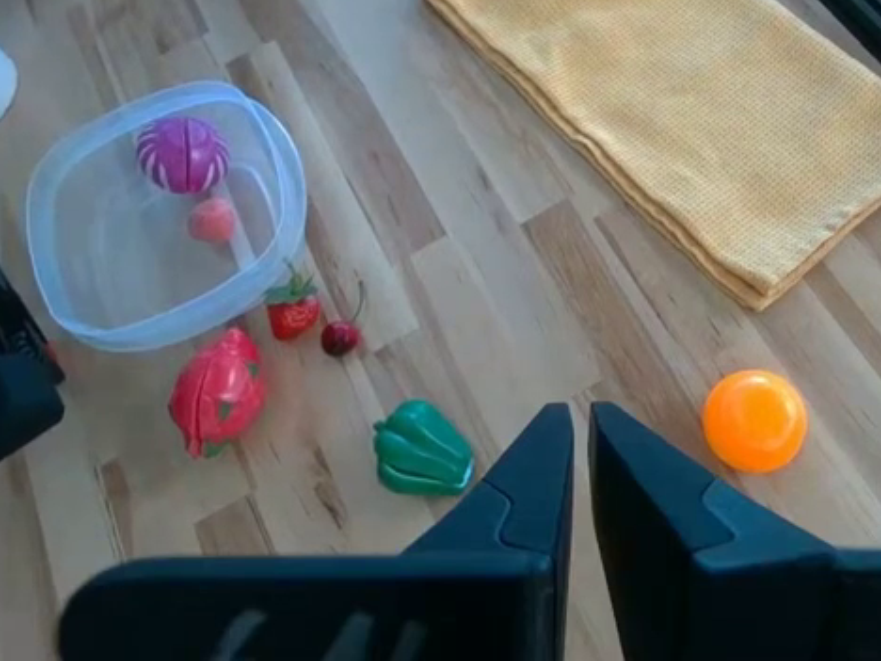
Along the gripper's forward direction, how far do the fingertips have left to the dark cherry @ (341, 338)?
26.8cm
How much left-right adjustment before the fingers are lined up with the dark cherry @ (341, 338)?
12.5cm left
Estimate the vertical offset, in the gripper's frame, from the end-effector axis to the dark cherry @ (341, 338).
8.9cm down
